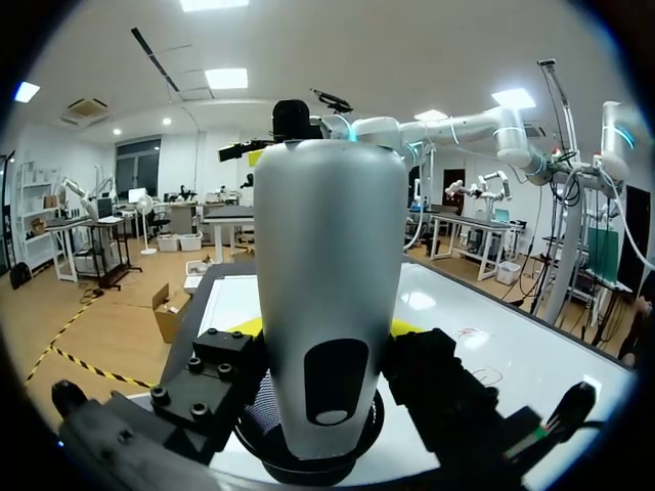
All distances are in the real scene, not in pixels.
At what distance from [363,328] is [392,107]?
4.193 m

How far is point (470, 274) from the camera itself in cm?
260.9

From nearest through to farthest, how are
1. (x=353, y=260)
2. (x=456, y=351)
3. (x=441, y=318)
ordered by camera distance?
1. (x=353, y=260)
2. (x=456, y=351)
3. (x=441, y=318)

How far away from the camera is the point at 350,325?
0.068m

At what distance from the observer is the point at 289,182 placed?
0.059 metres

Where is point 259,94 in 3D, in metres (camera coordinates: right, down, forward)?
(-1.119, -2.370, 2.870)

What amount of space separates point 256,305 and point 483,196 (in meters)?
3.916

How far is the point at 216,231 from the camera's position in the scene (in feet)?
4.874

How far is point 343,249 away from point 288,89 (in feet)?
12.004

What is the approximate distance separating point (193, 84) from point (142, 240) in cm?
325.3

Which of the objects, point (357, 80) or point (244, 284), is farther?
point (357, 80)

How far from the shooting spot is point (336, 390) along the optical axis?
71 millimetres

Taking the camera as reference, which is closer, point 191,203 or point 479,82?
point 479,82

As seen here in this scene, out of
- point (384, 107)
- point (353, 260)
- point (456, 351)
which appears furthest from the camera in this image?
point (384, 107)

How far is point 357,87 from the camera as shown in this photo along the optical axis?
2.685 metres

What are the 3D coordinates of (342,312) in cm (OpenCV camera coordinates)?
(0.5, 2.4, 6.6)

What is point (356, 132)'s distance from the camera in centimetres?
41.5

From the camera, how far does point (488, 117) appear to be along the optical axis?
1.508 ft

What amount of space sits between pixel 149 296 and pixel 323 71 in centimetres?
335.4

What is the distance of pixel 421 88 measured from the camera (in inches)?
94.42

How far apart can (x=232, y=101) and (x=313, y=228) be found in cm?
399.3

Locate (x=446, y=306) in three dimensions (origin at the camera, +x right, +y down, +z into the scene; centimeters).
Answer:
(24.5, 14.0, 38.0)

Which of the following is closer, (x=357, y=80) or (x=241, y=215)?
(x=241, y=215)
